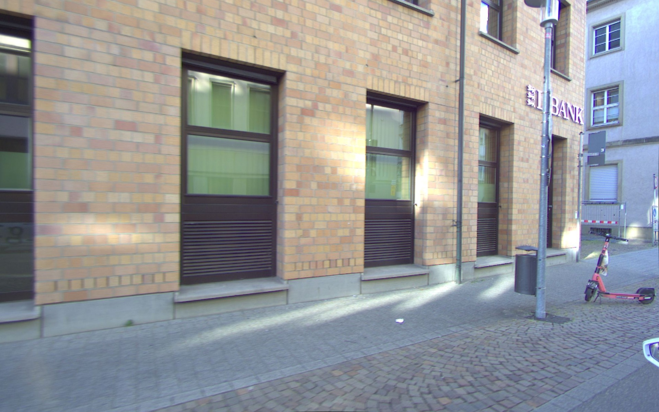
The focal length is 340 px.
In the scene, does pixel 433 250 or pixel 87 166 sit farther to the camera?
pixel 433 250

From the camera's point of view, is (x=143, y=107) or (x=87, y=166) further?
(x=143, y=107)

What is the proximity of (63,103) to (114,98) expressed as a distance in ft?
1.67

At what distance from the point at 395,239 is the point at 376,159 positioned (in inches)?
63.8

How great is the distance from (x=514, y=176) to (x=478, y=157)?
96 cm

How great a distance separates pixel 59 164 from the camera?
12.7 feet

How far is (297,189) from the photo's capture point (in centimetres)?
534

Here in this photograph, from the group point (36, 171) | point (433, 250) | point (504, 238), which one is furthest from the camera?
point (504, 238)

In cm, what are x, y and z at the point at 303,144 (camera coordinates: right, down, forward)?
(-46, -98, 537)

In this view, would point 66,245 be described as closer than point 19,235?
Yes

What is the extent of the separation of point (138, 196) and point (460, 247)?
608 cm

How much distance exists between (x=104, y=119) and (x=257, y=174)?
2236 mm

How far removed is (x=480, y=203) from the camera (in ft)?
28.1

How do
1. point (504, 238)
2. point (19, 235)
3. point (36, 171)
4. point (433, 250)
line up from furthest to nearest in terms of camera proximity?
point (504, 238), point (433, 250), point (19, 235), point (36, 171)

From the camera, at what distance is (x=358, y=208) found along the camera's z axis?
594 centimetres

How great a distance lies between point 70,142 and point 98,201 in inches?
27.6

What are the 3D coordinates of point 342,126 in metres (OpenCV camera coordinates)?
(0.17, -1.33, 5.71)

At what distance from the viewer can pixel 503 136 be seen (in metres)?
8.41

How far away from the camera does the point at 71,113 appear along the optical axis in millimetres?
3939

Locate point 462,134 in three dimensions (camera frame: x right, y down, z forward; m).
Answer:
(2.77, -1.51, 7.19)

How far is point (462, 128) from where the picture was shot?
719 cm

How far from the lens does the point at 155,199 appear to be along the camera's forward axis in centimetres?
439

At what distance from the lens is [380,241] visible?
668 centimetres
